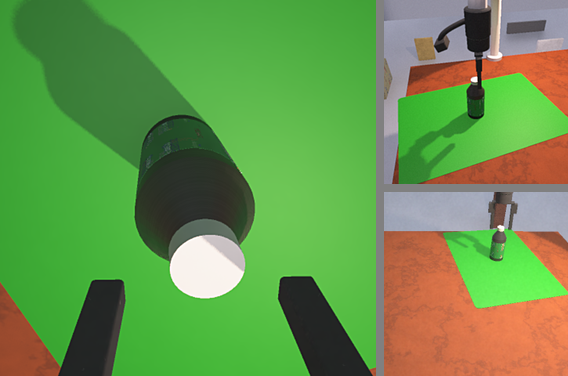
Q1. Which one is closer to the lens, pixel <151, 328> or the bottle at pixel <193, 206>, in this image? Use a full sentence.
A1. Looking at pixel <151, 328> and the bottle at pixel <193, 206>, what sits nearer the lens is the bottle at pixel <193, 206>.

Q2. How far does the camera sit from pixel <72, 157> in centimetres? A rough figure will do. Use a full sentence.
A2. The estimated depth of pixel <72, 157> from the camera is 27cm.

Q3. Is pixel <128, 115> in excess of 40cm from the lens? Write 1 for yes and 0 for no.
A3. 0

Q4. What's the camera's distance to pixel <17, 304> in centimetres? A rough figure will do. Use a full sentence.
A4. The camera sees pixel <17, 304> at a depth of 32cm.

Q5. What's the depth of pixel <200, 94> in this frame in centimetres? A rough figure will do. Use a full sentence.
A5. Pixel <200, 94> is at a depth of 27cm.

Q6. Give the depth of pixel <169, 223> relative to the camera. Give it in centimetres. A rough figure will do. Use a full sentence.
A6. Relative to the camera, pixel <169, 223> sits at a depth of 16cm.

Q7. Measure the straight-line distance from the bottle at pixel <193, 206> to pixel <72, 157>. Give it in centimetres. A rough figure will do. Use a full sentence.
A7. From the bottle at pixel <193, 206> to pixel <72, 157> it is 16cm.

